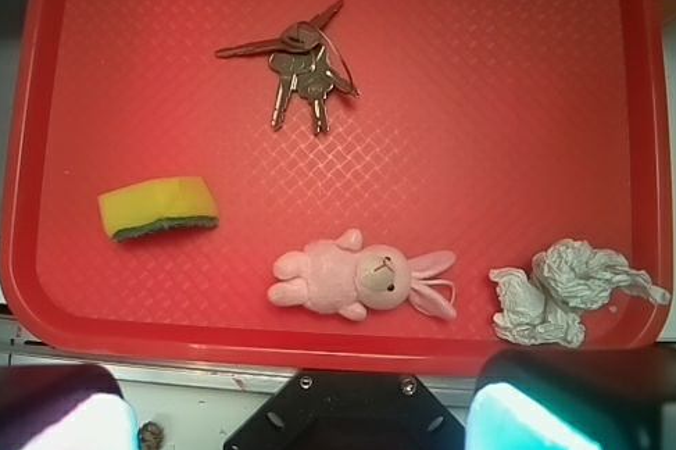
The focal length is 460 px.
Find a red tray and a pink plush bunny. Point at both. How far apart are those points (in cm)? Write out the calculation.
Red tray: at (60, 56), depth ≈ 30.5 cm
Pink plush bunny: at (356, 278), depth ≈ 26.3 cm
Difference across the image ≈ 24.3 cm
Depth difference = 30.5 - 26.3 = 4.2 cm
Total distance = √(difference across the image² + depth difference²) = √(24.3² + 4.2²) = 24.7 cm
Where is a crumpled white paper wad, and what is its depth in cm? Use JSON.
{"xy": [564, 289], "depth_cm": 25.5}
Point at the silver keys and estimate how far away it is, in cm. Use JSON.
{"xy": [304, 70], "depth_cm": 28.6}
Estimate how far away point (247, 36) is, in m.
0.298
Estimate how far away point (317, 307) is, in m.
0.269
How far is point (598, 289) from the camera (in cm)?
25.6
